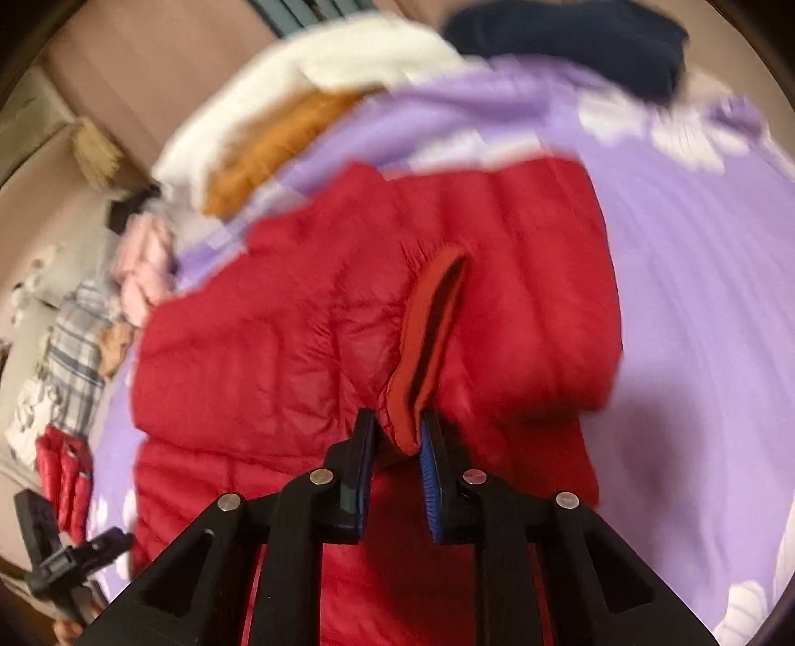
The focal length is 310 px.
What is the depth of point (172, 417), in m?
0.204
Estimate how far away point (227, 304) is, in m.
0.210
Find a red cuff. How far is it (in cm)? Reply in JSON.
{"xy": [428, 348], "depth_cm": 12.9}
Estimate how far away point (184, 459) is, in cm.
19.6
